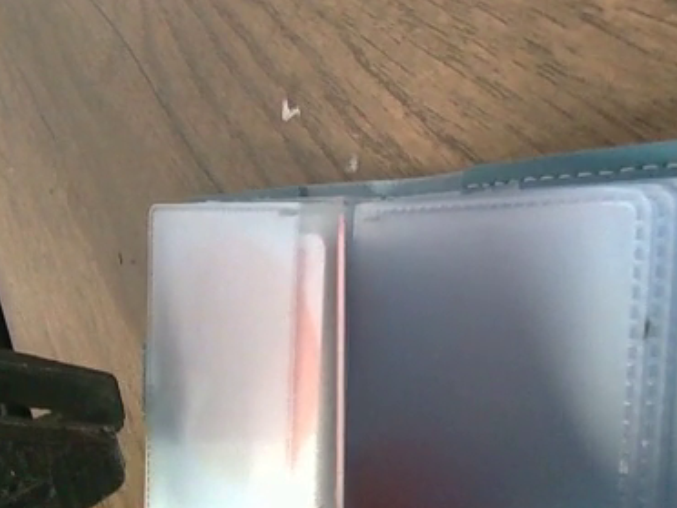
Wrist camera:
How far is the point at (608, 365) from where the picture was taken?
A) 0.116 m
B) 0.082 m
B)
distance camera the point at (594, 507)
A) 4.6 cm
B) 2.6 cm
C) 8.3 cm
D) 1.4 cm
C)
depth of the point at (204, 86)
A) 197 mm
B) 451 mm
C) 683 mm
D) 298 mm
A)
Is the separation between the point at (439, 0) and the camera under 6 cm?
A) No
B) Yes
A)
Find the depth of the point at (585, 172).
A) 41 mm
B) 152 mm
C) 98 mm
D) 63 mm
C)
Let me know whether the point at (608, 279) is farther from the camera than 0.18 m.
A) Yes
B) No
B)
